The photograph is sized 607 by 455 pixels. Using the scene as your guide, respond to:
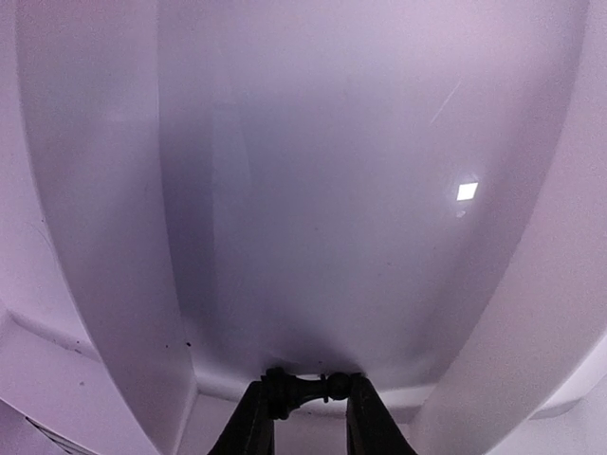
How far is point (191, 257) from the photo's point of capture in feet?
0.25

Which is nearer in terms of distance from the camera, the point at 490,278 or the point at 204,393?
the point at 490,278

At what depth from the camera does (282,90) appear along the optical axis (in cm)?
5.5

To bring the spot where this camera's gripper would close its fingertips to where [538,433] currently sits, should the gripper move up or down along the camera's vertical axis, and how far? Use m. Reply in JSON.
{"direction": "down", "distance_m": 0.037}

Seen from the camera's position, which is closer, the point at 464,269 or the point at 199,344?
the point at 464,269

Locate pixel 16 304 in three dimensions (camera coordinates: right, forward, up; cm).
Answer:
(-12.3, 10.3, -3.3)

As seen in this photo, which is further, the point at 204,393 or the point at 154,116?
the point at 204,393

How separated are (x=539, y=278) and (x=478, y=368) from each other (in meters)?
0.03

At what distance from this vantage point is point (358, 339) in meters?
0.08

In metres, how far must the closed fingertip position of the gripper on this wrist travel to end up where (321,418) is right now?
0.02

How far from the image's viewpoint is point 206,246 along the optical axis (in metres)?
0.07

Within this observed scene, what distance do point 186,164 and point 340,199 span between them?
0.03 metres

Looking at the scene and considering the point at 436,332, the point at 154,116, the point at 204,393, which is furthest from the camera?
the point at 204,393

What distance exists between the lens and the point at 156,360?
0.246 feet

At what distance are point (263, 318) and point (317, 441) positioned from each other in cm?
5.6

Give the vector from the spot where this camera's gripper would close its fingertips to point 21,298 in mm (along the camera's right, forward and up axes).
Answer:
(-116, 5, 22)

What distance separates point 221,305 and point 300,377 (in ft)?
0.12

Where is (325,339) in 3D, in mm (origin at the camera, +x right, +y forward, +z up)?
(6, 85, -29)

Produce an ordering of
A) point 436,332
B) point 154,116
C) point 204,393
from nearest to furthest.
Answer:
point 154,116 → point 436,332 → point 204,393

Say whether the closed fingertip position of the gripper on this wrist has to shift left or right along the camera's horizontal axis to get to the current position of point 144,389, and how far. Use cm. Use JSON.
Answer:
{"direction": "left", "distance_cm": 4.0}

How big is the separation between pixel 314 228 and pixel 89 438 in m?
0.11

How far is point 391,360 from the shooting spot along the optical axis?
3.43 inches

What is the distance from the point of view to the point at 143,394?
0.224ft

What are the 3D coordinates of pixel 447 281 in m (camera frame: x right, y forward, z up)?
(0.032, 0.071, -0.012)

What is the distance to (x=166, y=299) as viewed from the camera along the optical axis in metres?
0.08

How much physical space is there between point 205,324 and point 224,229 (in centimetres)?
3.3

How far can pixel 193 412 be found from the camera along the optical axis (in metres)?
0.10
